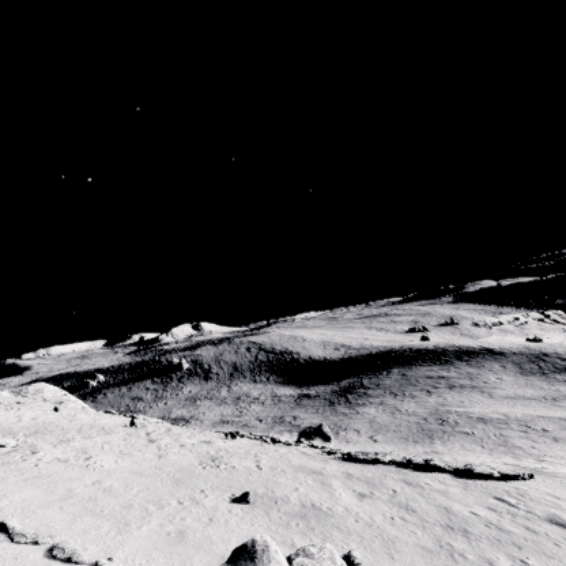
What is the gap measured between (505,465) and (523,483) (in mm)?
10455

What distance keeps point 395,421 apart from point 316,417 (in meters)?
14.6

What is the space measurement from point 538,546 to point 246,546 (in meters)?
12.2

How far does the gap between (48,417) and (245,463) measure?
15979 mm

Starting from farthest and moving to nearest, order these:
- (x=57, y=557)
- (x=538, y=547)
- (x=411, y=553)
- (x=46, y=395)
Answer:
(x=46, y=395)
(x=538, y=547)
(x=411, y=553)
(x=57, y=557)

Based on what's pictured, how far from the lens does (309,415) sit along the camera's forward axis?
6224cm

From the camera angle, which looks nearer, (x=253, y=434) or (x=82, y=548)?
(x=82, y=548)

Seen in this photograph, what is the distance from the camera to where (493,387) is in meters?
62.4

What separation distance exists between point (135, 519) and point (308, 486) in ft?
24.9

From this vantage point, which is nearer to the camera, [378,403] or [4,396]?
[4,396]

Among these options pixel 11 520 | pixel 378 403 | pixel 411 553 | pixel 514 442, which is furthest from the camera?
pixel 378 403

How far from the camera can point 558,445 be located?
34.5m

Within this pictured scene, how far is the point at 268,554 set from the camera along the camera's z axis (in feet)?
17.4

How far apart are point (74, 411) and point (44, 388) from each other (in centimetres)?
1196

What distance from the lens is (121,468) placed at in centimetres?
1695

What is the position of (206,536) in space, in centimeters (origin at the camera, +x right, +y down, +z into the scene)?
(-213, 694, 1149)

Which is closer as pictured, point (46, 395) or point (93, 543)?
point (93, 543)

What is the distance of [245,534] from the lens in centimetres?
1210

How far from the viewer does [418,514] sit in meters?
15.1

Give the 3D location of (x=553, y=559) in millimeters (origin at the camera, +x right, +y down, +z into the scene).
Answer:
(7487, 7823, 12602)

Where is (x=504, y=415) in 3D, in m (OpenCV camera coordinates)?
(22.17, 13.72, 45.71)

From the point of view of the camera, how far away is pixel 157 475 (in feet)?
54.9

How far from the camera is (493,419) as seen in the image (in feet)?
145
